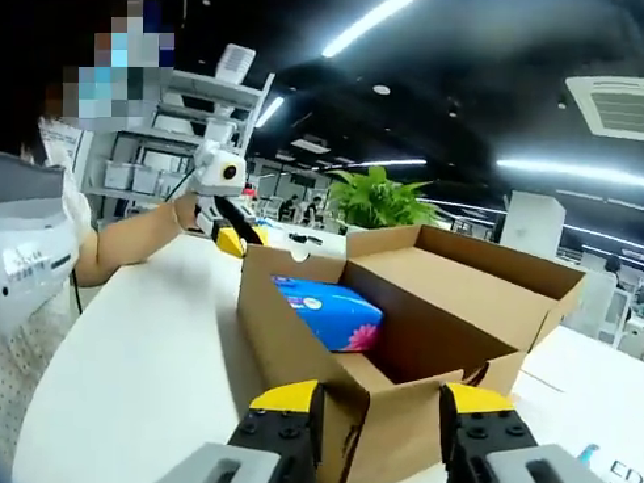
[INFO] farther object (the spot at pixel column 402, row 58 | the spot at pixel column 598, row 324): spot at pixel column 402, row 58
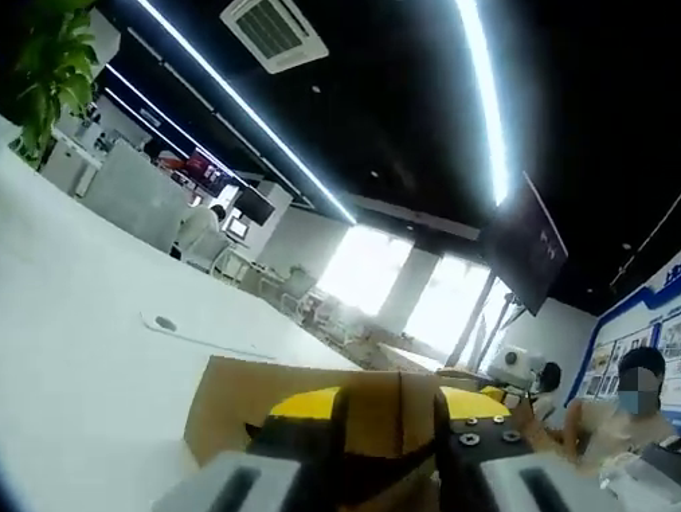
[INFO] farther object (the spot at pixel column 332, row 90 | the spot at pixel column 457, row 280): spot at pixel column 457, row 280
